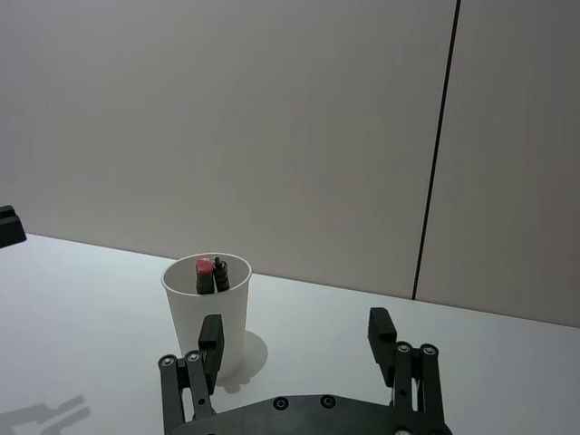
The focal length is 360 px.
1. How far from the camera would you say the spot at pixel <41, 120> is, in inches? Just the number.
24.2
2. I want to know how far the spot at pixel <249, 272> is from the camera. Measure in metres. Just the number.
0.351
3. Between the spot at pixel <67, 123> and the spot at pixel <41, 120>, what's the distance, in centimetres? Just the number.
5.8
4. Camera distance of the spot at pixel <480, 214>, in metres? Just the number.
0.454
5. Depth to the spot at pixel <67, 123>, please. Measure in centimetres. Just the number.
59.9
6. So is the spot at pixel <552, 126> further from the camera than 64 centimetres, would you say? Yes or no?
No
